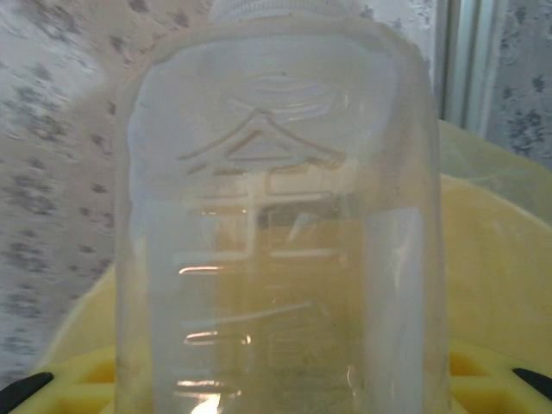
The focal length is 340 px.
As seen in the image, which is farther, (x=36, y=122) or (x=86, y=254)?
(x=86, y=254)

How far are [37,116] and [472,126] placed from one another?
412mm

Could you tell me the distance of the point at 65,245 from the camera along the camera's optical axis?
1.195ft

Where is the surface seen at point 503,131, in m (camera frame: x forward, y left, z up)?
(0.324, -0.220, 0.074)

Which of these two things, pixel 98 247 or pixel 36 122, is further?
pixel 98 247

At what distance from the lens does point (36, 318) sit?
0.424 m

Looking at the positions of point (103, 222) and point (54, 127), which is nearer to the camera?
point (54, 127)

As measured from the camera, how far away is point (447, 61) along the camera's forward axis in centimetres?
32.1

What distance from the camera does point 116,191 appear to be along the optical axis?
0.328m

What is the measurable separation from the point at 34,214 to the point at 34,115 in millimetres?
109

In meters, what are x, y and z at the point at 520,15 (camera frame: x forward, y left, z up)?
(0.261, -0.190, 0.150)

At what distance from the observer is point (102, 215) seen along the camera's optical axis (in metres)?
0.351

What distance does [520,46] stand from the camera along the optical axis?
270 millimetres

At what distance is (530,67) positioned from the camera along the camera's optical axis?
270 millimetres

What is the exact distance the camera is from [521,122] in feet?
0.977

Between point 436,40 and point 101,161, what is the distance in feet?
1.103

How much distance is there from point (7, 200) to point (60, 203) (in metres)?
0.044

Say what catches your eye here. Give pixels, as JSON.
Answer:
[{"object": "clear unlabelled bottle", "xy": [276, 216]}]
